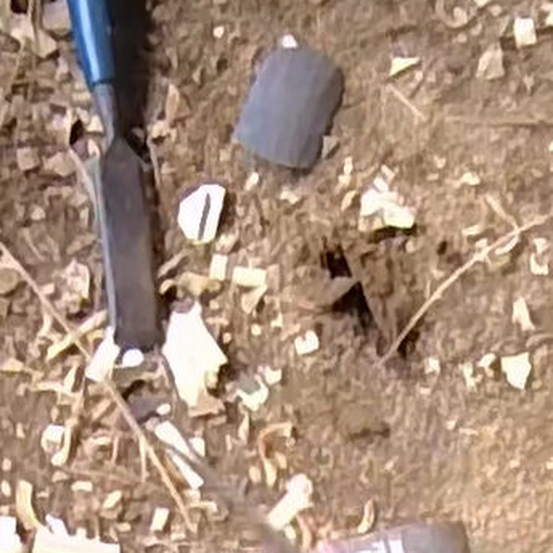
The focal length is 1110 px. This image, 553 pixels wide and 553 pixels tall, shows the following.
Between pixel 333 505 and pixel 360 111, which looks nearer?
pixel 333 505

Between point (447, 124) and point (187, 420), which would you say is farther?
point (447, 124)

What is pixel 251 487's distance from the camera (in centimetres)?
48.5

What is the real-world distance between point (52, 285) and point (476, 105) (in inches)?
8.66

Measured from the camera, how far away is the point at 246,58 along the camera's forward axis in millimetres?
563

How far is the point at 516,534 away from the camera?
1.583 feet

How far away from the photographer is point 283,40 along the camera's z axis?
565mm

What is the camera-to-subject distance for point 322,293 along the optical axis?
1.697 feet

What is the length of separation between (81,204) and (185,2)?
0.121 meters

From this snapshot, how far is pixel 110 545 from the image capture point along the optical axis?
18.54 inches

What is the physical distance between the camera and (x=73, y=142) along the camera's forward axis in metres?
0.544

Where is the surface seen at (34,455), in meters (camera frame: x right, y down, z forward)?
(-0.107, 0.079, 0.482)

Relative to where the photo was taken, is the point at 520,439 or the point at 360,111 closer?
the point at 520,439

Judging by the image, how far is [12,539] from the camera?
18.39 inches

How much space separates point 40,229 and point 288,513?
176 millimetres

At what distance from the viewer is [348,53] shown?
22.14 inches

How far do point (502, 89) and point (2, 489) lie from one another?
0.303 metres

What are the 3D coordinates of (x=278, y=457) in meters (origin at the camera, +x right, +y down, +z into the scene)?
(0.001, 0.080, 0.491)

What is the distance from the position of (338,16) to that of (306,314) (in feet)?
0.510

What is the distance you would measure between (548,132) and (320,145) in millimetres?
108

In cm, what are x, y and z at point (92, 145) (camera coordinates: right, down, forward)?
(-8.9, -6.3, 54.4)
